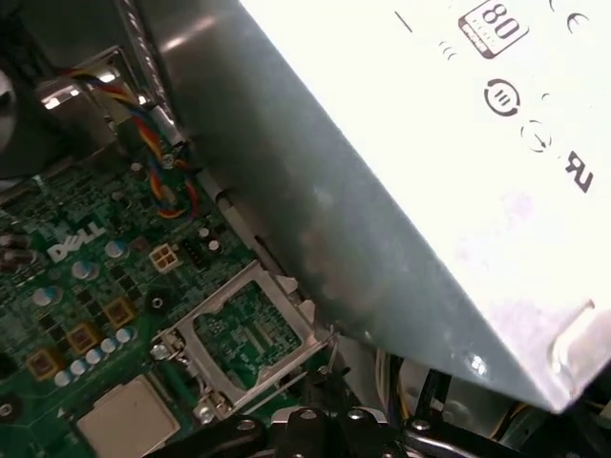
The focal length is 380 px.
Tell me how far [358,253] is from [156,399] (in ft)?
0.436

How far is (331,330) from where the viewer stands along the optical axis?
0.179 metres

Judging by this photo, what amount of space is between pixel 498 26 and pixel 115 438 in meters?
0.194

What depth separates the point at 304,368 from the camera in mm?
181

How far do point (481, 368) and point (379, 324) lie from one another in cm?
4.0

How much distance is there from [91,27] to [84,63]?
1.8cm

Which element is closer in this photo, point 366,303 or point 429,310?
point 429,310

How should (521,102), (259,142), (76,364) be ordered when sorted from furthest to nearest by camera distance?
(76,364), (259,142), (521,102)

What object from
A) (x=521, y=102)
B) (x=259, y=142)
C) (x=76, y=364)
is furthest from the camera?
(x=76, y=364)

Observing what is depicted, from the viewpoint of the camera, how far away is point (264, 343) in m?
0.184

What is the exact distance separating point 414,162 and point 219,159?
116 mm

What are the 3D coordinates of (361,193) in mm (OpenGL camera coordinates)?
(9, 7, -63)

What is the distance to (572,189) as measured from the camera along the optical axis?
59 mm

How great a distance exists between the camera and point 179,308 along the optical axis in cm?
18.0

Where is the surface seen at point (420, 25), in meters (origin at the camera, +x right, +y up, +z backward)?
(0.018, 0.033, -0.060)

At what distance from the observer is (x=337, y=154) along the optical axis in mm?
61

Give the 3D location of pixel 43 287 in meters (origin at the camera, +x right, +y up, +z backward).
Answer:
(-0.115, -0.024, -0.164)

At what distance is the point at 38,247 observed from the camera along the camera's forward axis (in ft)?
0.571

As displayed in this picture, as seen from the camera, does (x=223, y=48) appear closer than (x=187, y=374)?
Yes

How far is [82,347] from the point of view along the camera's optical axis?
0.163m

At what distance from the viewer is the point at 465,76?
2.35 inches

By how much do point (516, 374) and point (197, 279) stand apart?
153 millimetres

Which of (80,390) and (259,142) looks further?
(80,390)
